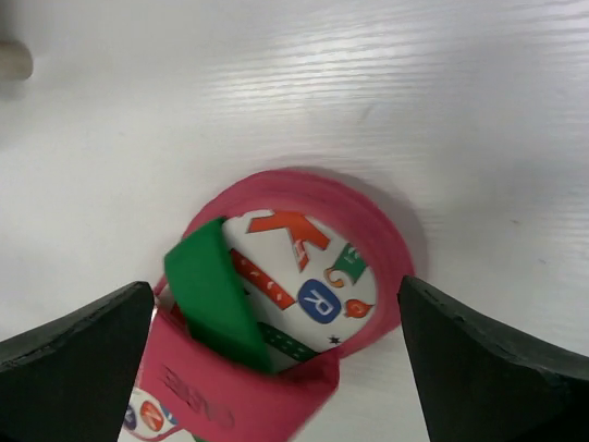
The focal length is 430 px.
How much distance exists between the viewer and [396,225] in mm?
211

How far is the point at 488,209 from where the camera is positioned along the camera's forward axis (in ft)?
0.62

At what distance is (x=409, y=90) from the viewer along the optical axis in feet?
0.62

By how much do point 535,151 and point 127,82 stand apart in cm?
22.0

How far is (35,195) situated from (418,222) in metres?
0.29

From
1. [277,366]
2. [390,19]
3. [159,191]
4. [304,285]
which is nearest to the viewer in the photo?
[390,19]

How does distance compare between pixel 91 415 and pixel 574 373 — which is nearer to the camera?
pixel 574 373

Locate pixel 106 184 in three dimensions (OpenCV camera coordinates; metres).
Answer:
(-0.129, -0.025, 0.293)

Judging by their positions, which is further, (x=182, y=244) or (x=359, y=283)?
(x=182, y=244)

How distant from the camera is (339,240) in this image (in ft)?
0.62

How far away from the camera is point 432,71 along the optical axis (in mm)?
182

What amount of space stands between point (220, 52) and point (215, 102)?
0.03m

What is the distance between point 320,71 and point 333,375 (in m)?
0.15

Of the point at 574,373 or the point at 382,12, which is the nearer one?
the point at 574,373

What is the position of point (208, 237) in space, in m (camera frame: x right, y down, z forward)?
(-0.042, 0.008, 0.209)

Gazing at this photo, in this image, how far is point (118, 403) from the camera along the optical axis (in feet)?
0.38

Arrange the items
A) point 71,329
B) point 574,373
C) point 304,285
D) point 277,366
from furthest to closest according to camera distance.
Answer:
point 277,366 → point 304,285 → point 71,329 → point 574,373

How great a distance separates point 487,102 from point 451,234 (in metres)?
0.06

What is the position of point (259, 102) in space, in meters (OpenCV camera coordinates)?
(-0.018, -0.061, 0.223)

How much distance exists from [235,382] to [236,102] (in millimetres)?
140

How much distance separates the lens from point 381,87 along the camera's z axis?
19.4cm

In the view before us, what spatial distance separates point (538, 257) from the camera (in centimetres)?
18.7

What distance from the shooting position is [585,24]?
15.6cm
